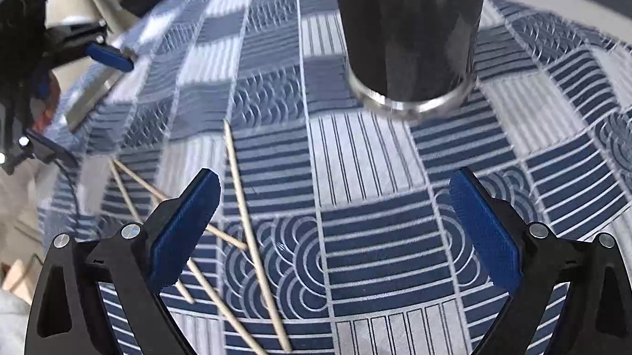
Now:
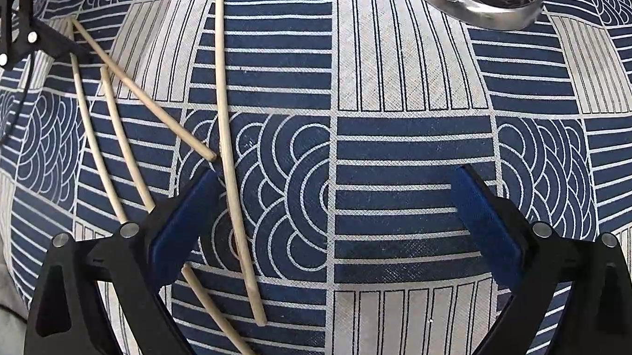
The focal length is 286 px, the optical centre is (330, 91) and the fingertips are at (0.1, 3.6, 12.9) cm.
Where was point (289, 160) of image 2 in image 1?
[293, 243]
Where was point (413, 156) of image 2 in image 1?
[375, 227]
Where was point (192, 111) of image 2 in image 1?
[226, 222]
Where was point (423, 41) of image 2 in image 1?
[372, 147]
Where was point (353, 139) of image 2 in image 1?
[333, 224]
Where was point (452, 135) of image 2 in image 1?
[400, 208]
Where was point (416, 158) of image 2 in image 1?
[378, 228]
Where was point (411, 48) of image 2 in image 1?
[364, 154]
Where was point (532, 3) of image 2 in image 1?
[463, 82]
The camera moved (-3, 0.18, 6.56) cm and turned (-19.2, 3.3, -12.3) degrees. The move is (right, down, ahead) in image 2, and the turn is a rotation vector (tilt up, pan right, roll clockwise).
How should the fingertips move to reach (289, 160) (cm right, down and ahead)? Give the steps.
In image 1: (293, 243)
Lens distortion: too large to triangulate
Depth by eye: about 11.6 cm
Right of the camera = (x - centre x) * depth / focal length = (289 - 330) * 11.6 / 286 = -1.7 cm
Down from the camera = (y - centre y) * depth / focal length = (160 - 91) * 11.6 / 286 = 2.8 cm
From the fingertips = (right, down, depth) - fingertips = (-1.7, 2.8, 11.6) - (0.1, 3.6, 12.9) = (-1.8, -0.8, -1.3) cm
If I closed now, would that point be between the fingertips? maybe
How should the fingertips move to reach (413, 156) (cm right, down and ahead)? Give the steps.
In image 1: (375, 227)
Lens distortion: large, but it mostly cancels out here
Corrected for the turn = (375, 227) rotated by (19.2, -3.3, 12.3) degrees = (337, 126)
Parallax in x = 337 - 413 = -76 px
Pixels from centre = 337 - 330 = 7 px
Depth = (focal length * move right - pixels from centre * move ahead) / parallax = (286 * (-3) - 7 * 6.56) / (-76) = (-858 - 45.92) / (-76) = -903.92 / (-76) = 11.9 cm
Right of the camera: about 3.6 cm
Down from the camera: about 2.8 cm
From the fingertips = (right, down, depth) - fingertips = (3.6, 2.8, 11.9) - (0.1, 3.6, 12.9) = (3.5, -0.8, -1.0) cm
If I closed now, would that point be between the fingertips? maybe
